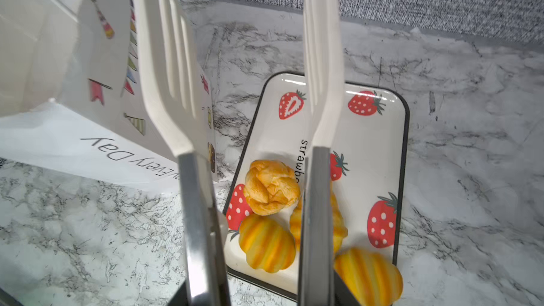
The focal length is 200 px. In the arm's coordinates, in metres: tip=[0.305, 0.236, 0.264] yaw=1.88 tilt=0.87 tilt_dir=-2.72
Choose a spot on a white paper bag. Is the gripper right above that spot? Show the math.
White paper bag: at (32, 69)
Spot straight below the gripper: (282, 246)
Offset right in the image ≈ -0.246 m
Offset up in the image ≈ 0.165 m
Image right, in the arm's axes = (cos(yaw), sin(yaw)) = (cos(1.88), sin(1.88)) = (-0.304, 0.953)
Image up, in the arm's axes = (-sin(yaw), cos(yaw)) = (-0.953, -0.304)
Move = offset right × image right + offset up × image up = -0.246 × (-0.304, 0.953) + 0.165 × (-0.953, -0.304) = (-0.082, -0.285) m
New position = tip + move = (0.305, 0.236) + (-0.082, -0.285) = (0.223, -0.049) m
Distance to move = √((-0.082)² + (-0.285)²) = 0.297 m
Lined up (within 0.02 m)? 0.297 ≥ 0.02, so no
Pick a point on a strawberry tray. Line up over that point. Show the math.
Strawberry tray: at (375, 150)
Spot straight below the gripper: (282, 246)
Offset right in the image ≈ 0.166 m
Offset up in the image ≈ 0.140 m
Image right, in the arm's axes = (cos(yaw), sin(yaw)) = (cos(1.88), sin(1.88)) = (-0.304, 0.953)
Image up, in the arm's axes = (-sin(yaw), cos(yaw)) = (-0.953, -0.304)
Move = offset right × image right + offset up × image up = 0.166 × (-0.304, 0.953) + 0.140 × (-0.953, -0.304) = (-0.184, 0.116) m
New position = tip + move = (0.305, 0.236) + (-0.184, 0.116) = (0.121, 0.352) m
Distance to move = √((-0.184)² + 0.116²) = 0.218 m
Lined up before moving (within 0.02 m)? 0.218 ≥ 0.02, so no
